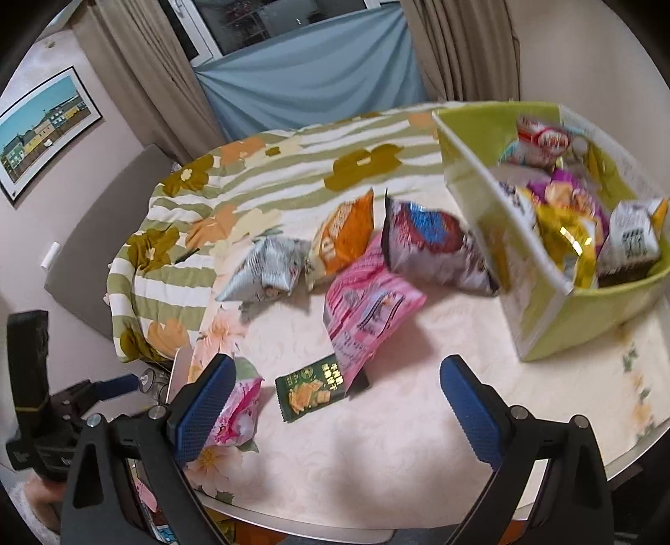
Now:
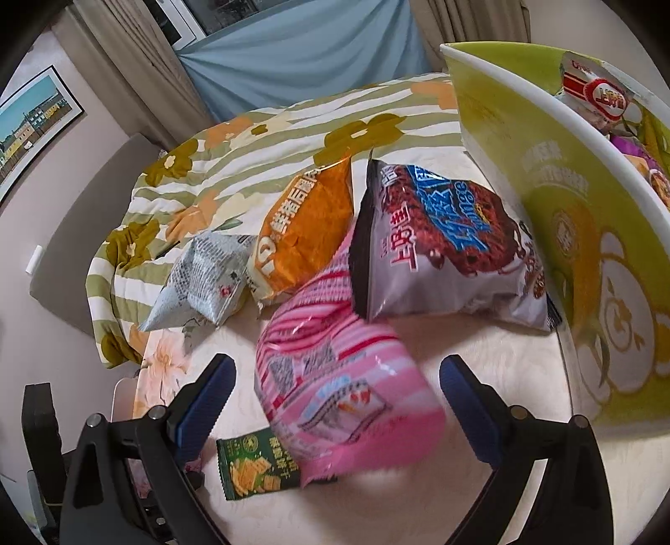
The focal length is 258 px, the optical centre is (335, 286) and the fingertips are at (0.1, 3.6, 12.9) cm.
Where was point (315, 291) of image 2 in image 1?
[364, 261]
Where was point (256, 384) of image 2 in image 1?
[326, 315]
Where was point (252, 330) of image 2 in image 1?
[301, 302]
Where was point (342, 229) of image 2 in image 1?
[367, 237]
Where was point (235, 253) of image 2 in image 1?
[294, 249]
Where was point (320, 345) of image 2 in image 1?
[368, 284]
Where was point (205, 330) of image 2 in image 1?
[261, 305]
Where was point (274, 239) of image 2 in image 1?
[333, 239]
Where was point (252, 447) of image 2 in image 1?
[308, 374]
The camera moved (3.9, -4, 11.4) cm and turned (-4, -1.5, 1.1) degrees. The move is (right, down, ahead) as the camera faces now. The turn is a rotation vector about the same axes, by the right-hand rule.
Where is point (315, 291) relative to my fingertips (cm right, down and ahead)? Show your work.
Match in image 1: (364, 261)
Lens distortion: small
Corrected for the turn = (364, 261) rotated by (4, 1.5, -1.1) degrees = (371, 242)
Shift in x = 371 - 315 = 56 px
Pixels from centre = 371 - 335 = 36 px
Depth = (focal length * move right - pixels from centre * move ahead) / shift = (258 * 3.9 - 36 * 11.4) / 56 = (1006.2 - 410.4) / 56 = 595.8 / 56 = 10.6 cm
Right of the camera = (x - centre x) * depth / focal length = (315 - 335) * 10.6 / 258 = -0.8 cm
Down from the camera = (y - centre y) * depth / focal length = (291 - 286) * 10.6 / 258 = 0.2 cm
Offset = (right, down, depth) - fingertips = (-0.8, 0.2, 10.6) - (0.1, 3.6, 12.9) = (-0.9, -3.4, -2.3) cm
Between the fingers? no
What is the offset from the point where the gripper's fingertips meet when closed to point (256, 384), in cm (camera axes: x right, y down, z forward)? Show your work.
Match in image 1: (326, 315)
Lens distortion: too large to triangulate
Depth ~ 11.3 cm
Right of the camera ~ -3.8 cm
Down from the camera ~ 4.7 cm
Offset = (right, down, depth) - fingertips = (-3.8, 4.7, 11.3) - (0.1, 3.6, 12.9) = (-3.9, 1.1, -1.6) cm
Between the fingers? maybe
